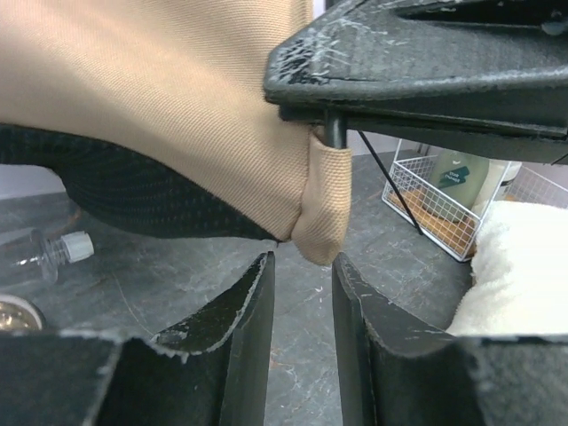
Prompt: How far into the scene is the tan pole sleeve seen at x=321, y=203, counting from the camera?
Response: 9.6 centimetres

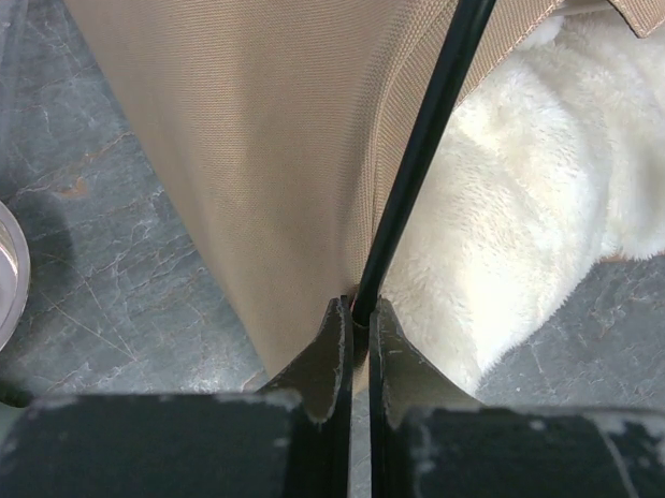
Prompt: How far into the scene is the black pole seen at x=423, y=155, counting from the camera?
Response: 10.8 centimetres

